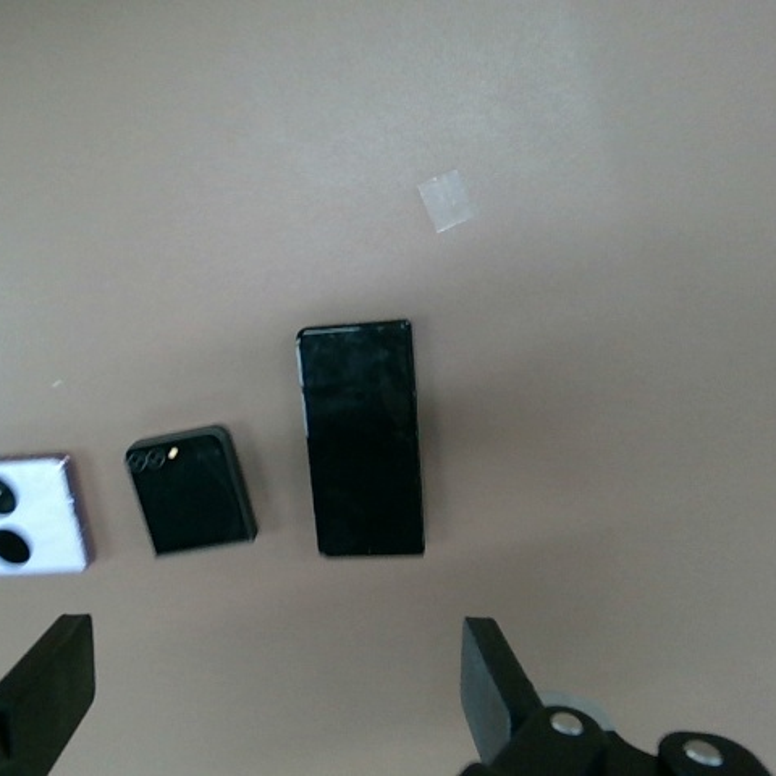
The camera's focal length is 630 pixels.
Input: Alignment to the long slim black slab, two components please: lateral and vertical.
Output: Correction is 0.036 metres right and 0.012 metres up.
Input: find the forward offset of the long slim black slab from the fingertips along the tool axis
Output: The long slim black slab is 0.235 metres ahead.
